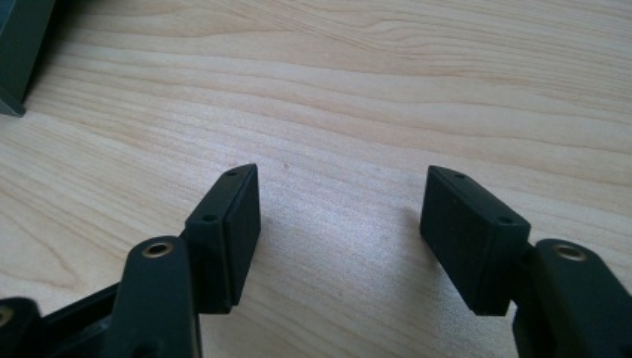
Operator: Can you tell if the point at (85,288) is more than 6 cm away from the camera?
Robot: Yes
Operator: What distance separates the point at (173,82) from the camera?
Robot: The camera is 14.1 cm from the point at (173,82).
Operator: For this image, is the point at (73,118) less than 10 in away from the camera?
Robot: Yes
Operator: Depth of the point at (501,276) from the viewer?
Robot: The depth is 6.8 cm.
